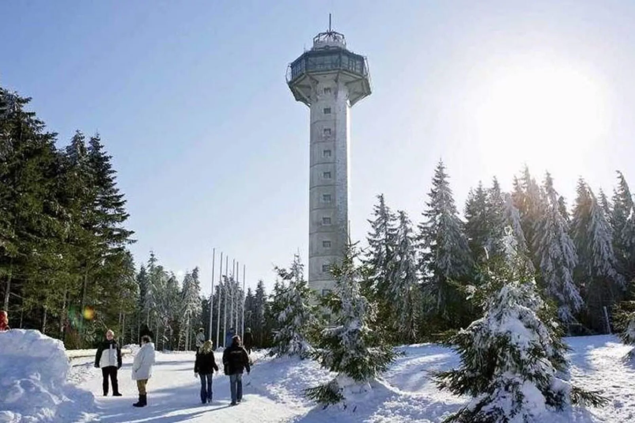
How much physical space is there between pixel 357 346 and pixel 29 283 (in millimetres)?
20945

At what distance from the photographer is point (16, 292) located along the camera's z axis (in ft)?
103

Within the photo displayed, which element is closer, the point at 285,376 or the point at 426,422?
the point at 426,422

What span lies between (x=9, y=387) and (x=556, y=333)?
1140 centimetres

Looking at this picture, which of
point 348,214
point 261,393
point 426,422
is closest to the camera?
point 426,422

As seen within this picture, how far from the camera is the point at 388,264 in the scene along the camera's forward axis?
129ft

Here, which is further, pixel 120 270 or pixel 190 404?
pixel 120 270

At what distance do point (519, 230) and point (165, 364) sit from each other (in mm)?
26506

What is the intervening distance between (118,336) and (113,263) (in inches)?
408

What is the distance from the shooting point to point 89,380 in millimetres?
19062

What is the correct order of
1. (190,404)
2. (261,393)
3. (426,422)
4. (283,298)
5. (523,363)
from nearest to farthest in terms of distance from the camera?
(523,363)
(426,422)
(190,404)
(261,393)
(283,298)

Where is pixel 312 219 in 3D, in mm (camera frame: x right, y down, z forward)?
(-526, 821, 56062)

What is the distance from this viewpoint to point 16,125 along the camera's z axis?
2808cm

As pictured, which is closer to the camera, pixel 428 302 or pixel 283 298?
pixel 283 298

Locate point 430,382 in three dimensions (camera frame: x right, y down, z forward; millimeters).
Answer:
(3624, 5503, 16906)

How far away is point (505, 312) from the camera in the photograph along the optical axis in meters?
10.4

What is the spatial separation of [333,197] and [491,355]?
45.8 meters

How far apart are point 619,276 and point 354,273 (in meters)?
33.2

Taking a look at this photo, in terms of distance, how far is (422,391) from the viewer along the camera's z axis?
1587 centimetres

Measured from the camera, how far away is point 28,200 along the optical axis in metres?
26.2

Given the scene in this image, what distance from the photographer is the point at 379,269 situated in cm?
4150

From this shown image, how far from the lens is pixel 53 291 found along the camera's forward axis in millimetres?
29000

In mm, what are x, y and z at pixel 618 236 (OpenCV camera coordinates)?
(26194, 2184, 45812)
